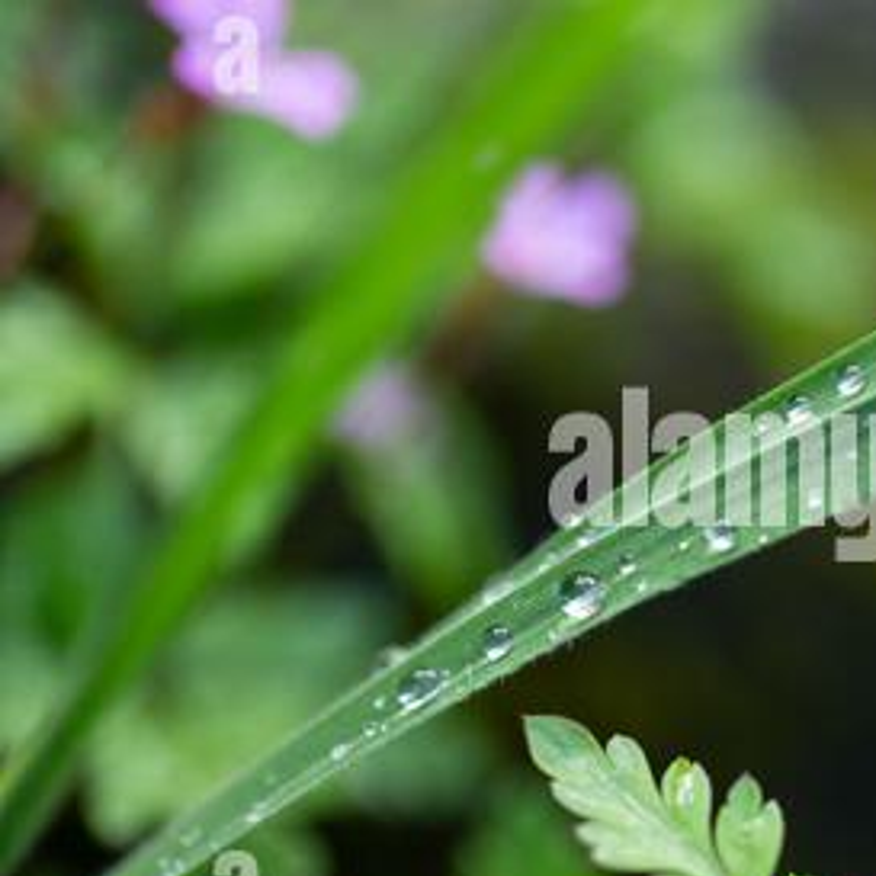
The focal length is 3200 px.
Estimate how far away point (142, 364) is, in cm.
30.9
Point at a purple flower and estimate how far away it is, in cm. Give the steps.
Location: (563, 235)
Edge pixels: (495, 226), (630, 248)
Size in pixels = √((630 - 495)² + (248 - 226)²) = 137 px
True size ≈ 1.3 cm
Distance = focal length × true size / size in pixels = 3200 × 1.3 / 137 = 30.4 cm
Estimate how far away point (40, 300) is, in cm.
30.7
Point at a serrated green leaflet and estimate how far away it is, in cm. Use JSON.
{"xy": [710, 855], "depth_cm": 21.8}
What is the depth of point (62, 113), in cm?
30.2
